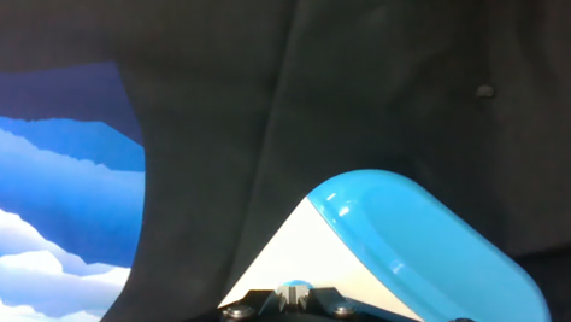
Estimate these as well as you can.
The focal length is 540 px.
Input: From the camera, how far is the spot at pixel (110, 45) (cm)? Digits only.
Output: 29.7
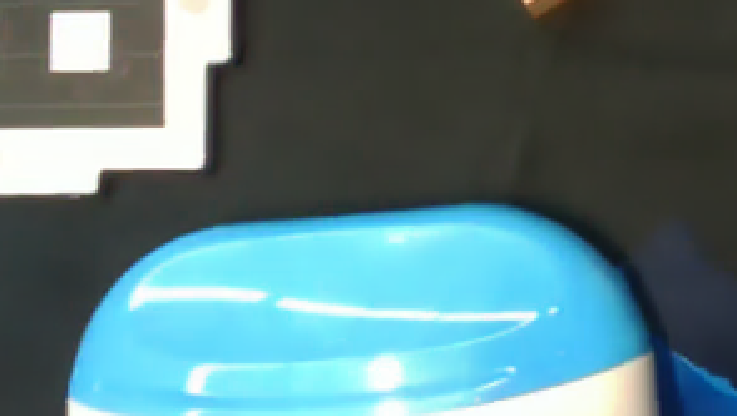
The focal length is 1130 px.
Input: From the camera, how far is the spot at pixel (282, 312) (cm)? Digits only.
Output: 30.3
